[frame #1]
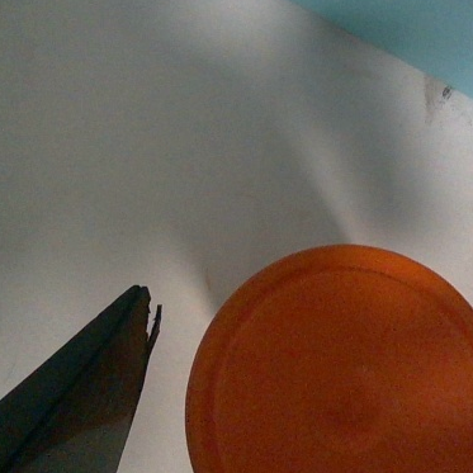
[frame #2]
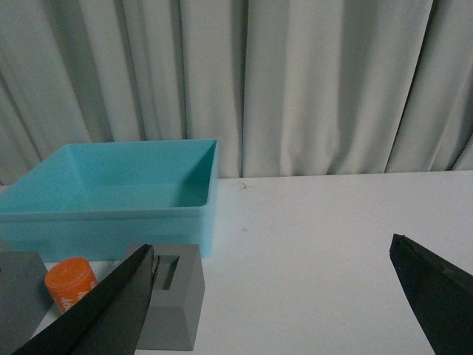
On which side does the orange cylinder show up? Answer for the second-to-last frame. Right.
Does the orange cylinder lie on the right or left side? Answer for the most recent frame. Left.
